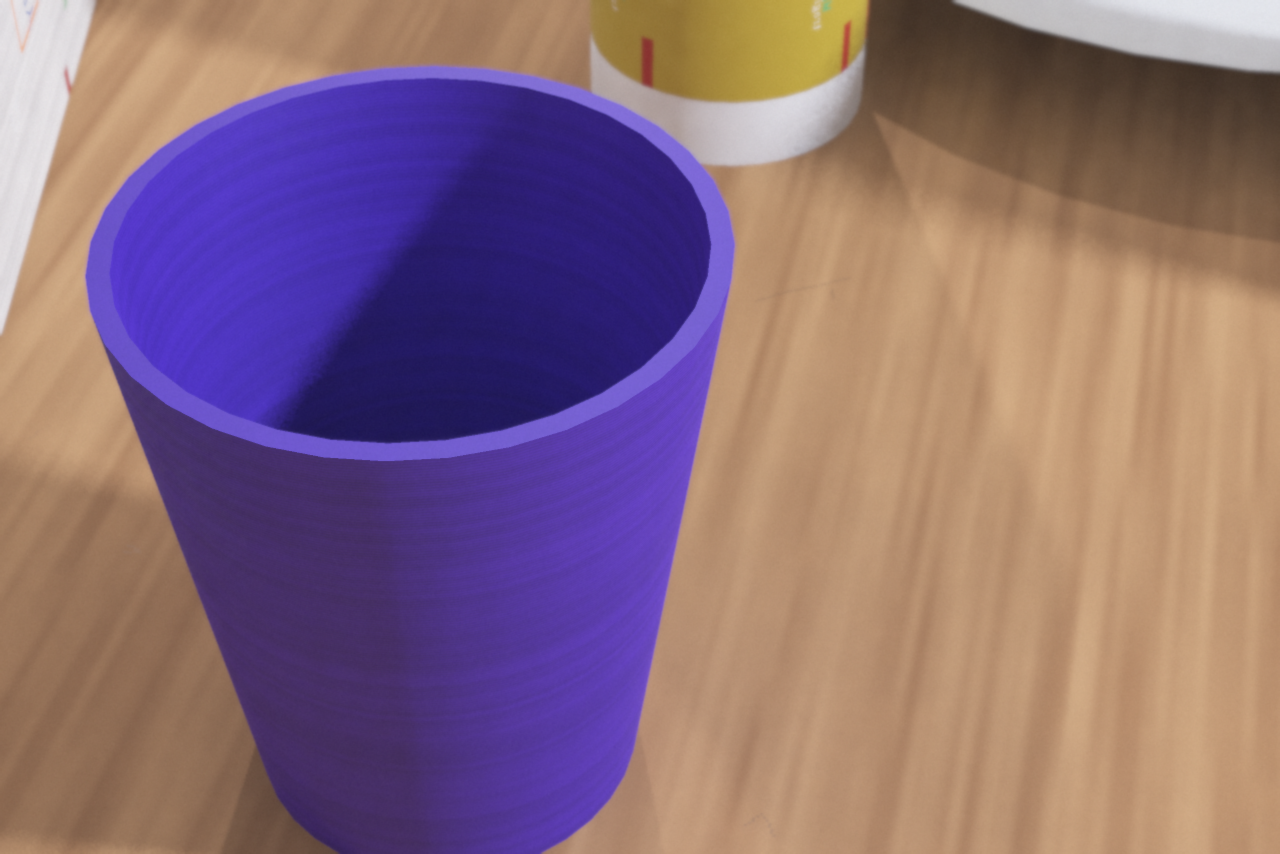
the cup located at [422, 316] camera distance (inches) = 13.4
the point at [833, 96] z distance from camera (inches) = 18.2
the point at [1273, 809] depth from viewpoint (inches) = 13.4
the point at [265, 76] observed depth (inches) = 19.2
range to the point at [502, 821] (inches) = 12.7
the point at [310, 203] depth from viewpoint (inches) = 12.8
the point at [453, 50] distance to camera (inches) = 19.5
